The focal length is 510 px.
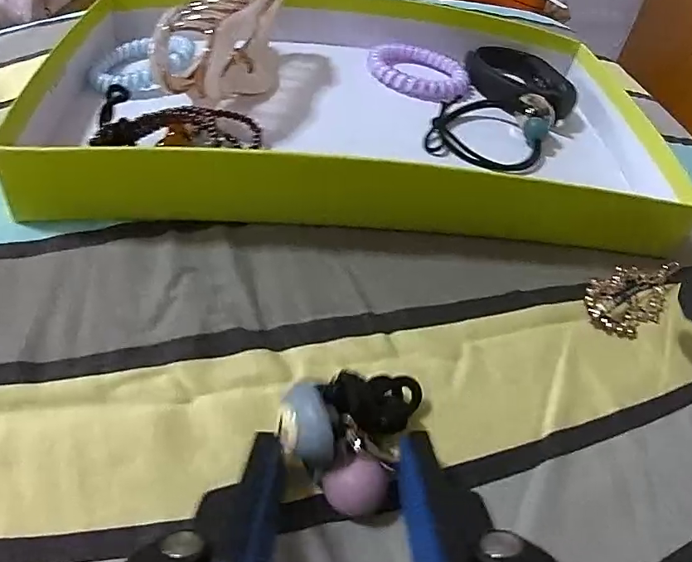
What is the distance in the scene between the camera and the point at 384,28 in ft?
0.856

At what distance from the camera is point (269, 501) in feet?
0.304

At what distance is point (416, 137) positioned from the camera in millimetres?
216

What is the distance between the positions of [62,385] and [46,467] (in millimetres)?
25

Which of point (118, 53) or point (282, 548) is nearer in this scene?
point (282, 548)

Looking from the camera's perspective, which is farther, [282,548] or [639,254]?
[639,254]

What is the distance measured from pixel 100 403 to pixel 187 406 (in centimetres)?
2.5

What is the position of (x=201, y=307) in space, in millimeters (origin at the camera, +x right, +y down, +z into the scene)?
(-43, 8, 149)

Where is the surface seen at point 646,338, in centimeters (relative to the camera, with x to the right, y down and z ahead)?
(11.5, 2.0, 17.0)

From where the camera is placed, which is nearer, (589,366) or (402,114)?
(589,366)

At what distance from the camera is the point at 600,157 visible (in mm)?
241

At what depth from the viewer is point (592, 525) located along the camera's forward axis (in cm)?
12.3

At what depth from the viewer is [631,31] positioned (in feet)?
3.760

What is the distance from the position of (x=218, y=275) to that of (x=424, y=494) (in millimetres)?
96

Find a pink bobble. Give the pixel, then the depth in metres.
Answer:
[346, 441], 0.119 metres

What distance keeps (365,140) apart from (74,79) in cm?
13.8

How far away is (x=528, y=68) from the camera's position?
0.270 m

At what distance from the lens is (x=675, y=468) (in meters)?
0.137
